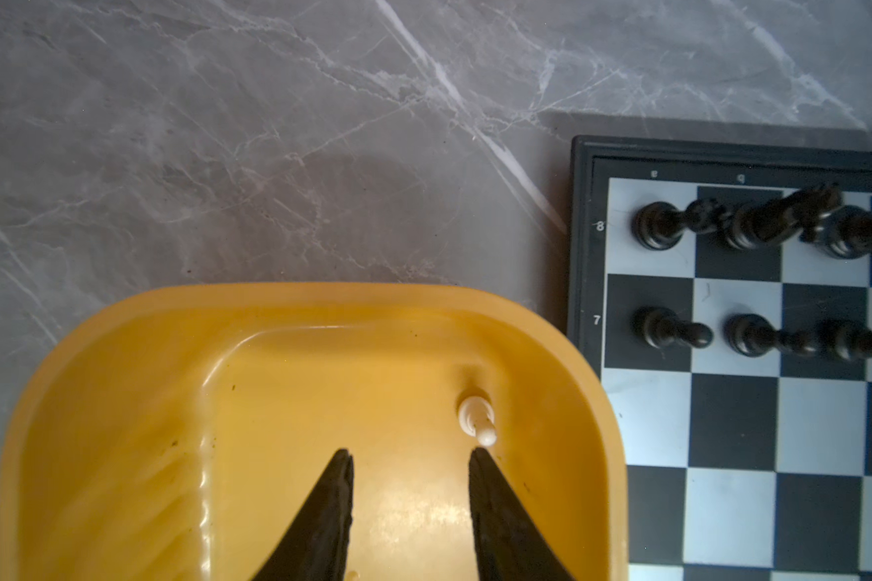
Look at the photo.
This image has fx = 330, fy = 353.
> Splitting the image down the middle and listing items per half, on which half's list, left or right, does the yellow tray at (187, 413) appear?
left
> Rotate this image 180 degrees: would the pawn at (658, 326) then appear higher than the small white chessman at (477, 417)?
no
